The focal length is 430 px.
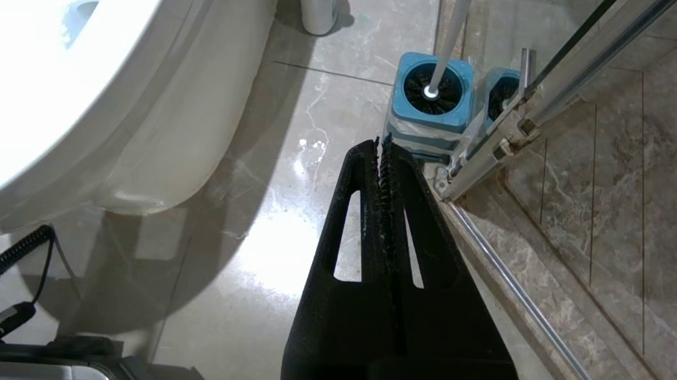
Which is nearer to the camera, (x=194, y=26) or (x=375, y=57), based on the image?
(x=194, y=26)

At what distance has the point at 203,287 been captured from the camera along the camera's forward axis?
2.155ft

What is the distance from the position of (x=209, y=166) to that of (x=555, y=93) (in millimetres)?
516

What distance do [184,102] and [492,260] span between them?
49.3 centimetres

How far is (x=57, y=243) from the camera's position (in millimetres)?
664

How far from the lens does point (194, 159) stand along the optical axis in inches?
25.19

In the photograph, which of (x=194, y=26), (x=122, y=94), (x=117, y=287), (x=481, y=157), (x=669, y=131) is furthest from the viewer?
(x=669, y=131)

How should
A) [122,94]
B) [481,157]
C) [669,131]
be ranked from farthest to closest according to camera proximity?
[669,131] > [481,157] > [122,94]

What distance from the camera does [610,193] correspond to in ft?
2.30

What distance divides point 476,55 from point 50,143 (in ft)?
2.11

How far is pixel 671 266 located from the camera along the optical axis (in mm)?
680

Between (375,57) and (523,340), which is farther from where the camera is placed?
(375,57)

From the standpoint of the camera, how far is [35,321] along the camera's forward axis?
24.87 inches

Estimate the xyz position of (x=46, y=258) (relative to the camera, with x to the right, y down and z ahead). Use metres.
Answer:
(-0.452, 0.106, 0.656)

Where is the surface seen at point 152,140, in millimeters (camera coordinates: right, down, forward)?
(-219, -58, 500)

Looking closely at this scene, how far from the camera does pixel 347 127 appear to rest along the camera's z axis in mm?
736

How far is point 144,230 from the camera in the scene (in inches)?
26.60

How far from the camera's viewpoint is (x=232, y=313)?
2.129ft

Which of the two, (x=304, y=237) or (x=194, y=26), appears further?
(x=304, y=237)

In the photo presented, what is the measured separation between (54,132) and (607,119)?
0.81 metres

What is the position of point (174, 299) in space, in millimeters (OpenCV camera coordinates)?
(-249, 167, 650)

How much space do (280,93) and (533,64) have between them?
467mm

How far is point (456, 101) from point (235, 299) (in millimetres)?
431
